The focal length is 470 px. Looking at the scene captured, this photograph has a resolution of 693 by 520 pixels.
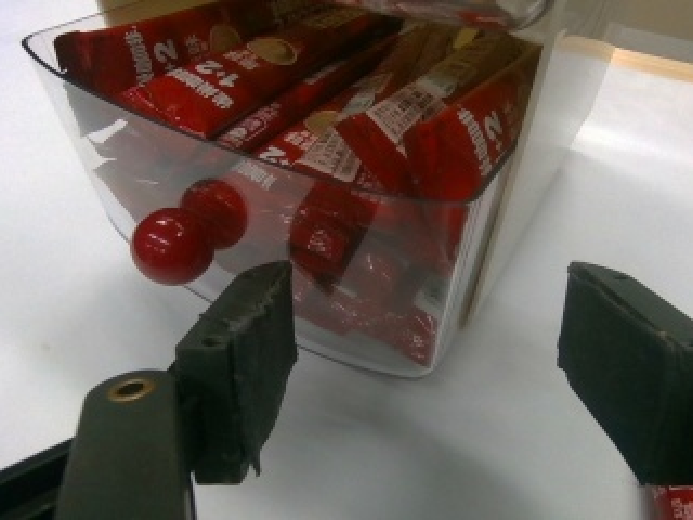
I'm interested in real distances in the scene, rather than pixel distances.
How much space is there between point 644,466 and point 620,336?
0.065ft

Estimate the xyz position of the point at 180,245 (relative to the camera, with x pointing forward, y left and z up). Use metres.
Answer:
(0.097, 0.033, 0.003)

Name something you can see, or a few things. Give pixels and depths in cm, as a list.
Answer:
- red ball handle (170,245): 9.6 cm

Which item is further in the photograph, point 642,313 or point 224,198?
point 224,198

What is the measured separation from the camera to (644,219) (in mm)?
196

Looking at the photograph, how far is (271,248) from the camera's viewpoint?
0.105 m

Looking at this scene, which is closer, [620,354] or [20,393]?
[620,354]

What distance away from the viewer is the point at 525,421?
0.445 feet

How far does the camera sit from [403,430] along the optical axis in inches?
5.32

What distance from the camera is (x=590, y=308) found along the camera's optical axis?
8.2 cm

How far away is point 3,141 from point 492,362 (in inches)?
9.69

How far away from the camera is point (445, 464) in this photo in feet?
0.420

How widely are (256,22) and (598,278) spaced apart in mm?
145

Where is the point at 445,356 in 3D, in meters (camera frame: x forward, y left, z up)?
(0.151, -0.032, -0.031)

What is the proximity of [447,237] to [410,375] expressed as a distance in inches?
2.32

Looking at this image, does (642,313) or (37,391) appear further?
(37,391)

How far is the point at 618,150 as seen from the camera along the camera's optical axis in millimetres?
233

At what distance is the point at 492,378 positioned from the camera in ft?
0.478
